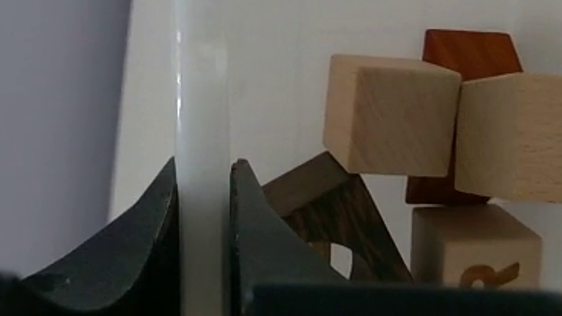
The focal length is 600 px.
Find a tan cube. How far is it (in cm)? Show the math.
Position in the image: (541, 137)
Edge pixels: (541, 201), (547, 76)
Size in the image = sqrt((547 - 541)**2 + (201 - 76)**2) = 125 px
Physical size ~ 2.9 cm
Distance from the camera = focal length * physical size / size in the image = 600 * 2.9 / 125 = 13.9 cm
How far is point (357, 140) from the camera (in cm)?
15.8
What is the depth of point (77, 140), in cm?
53.7
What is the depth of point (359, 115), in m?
0.158
